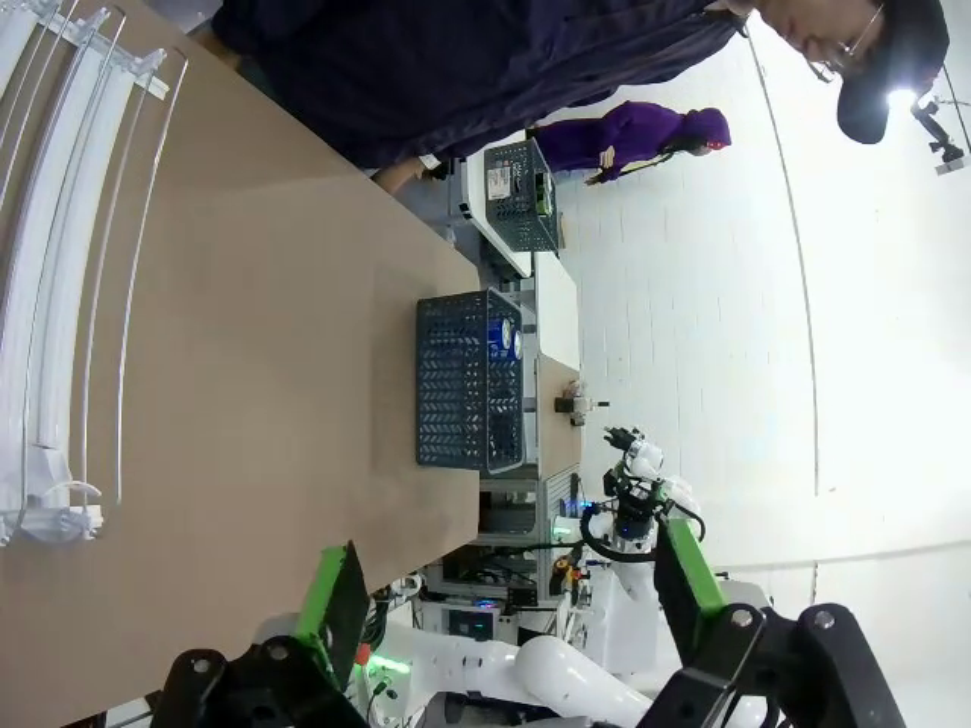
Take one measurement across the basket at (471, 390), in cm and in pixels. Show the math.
Actual span ≈ 27.7 cm
Edge pixels: (469, 293), (469, 469)
Apparent span = 469 − 293 = 176 px
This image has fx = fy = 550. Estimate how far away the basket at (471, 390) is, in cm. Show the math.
Distance from the camera = focal length × actual span / apparent span = 550 × 27.7 / 176 = 86.6 cm
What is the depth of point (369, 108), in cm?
62.0
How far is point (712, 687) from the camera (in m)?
0.080
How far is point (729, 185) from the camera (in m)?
4.081
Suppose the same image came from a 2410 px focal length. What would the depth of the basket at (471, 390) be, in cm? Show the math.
Distance from the camera = focal length × actual span / apparent span = 2410 × 27.7 / 176 = 379.3 cm
